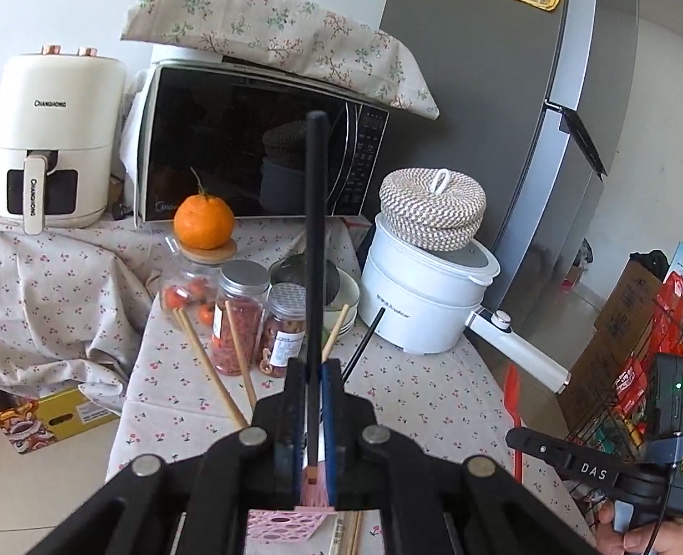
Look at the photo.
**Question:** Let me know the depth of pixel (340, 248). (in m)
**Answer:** The camera is 0.81 m from pixel (340, 248).

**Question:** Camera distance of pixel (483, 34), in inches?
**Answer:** Maybe 23 in.

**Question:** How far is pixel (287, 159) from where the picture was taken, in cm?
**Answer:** The depth is 57 cm.

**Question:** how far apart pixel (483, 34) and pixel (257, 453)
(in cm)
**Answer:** Somewhere around 87 cm.

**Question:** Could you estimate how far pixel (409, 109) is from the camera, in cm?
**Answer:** Depth: 61 cm.

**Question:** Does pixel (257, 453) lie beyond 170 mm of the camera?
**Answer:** Nope

